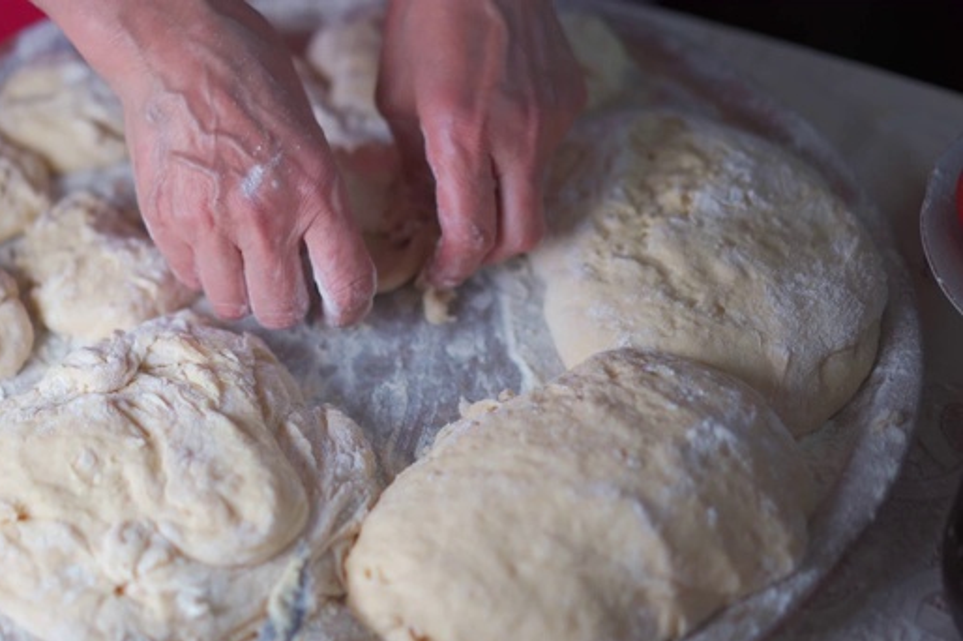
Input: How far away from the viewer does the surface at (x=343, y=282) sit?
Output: Approximately 86.3 cm.
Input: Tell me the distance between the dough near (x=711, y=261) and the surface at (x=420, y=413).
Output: Best guess: 16.5 cm.
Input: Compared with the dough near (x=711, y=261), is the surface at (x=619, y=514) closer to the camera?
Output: yes
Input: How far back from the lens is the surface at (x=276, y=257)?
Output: Roughly 85.1 cm.
